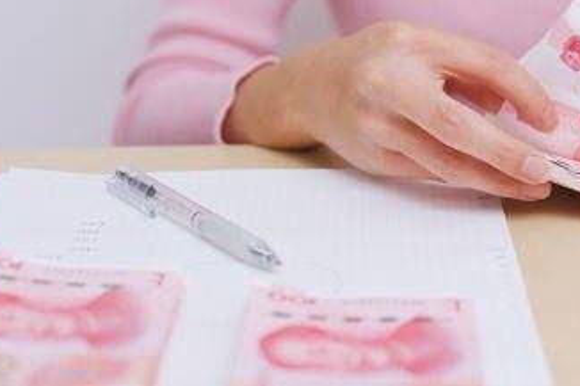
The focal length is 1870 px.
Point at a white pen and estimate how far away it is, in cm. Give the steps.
Location: (191, 217)
Opposite edges: (112, 175), (280, 264)
Size in the image = sqrt((280 - 112)^2 + (264 - 175)^2) = 190 px
Actual size: about 8.3 cm
Depth = focal length * actual size / size in the image = 1870 * 8.3 / 190 = 81.7 cm
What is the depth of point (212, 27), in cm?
111.9
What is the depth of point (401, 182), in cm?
89.0
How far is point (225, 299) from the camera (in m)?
0.736
